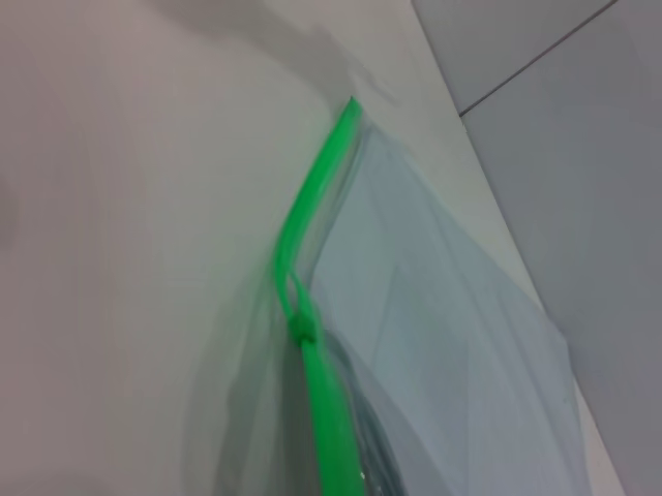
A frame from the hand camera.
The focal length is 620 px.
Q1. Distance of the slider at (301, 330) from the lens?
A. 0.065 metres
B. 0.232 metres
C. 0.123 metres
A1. B. 0.232 metres

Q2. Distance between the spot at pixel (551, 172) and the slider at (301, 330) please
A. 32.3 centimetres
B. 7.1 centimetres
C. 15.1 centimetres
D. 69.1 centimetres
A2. A. 32.3 centimetres

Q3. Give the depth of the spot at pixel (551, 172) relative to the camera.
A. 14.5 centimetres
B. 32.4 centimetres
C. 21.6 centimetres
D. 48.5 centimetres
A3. D. 48.5 centimetres

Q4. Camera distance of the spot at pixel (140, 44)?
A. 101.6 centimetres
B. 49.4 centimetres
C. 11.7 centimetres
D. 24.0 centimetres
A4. D. 24.0 centimetres

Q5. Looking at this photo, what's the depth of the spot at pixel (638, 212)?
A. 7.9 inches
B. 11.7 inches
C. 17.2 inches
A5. C. 17.2 inches

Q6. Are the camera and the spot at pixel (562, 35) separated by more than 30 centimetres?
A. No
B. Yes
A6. B. Yes

